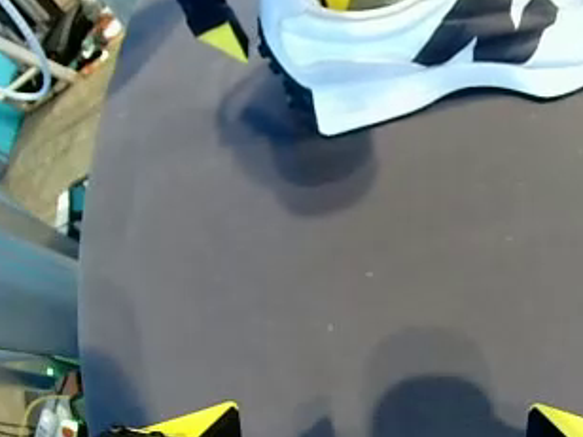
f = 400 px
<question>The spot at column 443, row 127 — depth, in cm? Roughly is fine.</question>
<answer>Around 24 cm.</answer>
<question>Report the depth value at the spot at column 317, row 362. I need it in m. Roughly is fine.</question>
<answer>Maybe 0.22 m.</answer>
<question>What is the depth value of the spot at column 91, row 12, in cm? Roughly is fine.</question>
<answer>Roughly 204 cm from the viewpoint.</answer>
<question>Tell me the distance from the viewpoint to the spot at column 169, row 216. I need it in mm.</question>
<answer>Roughly 291 mm.</answer>
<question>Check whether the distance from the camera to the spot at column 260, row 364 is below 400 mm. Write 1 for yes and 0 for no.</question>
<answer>1</answer>
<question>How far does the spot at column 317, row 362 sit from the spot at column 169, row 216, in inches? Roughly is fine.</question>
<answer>Just about 6 in.</answer>
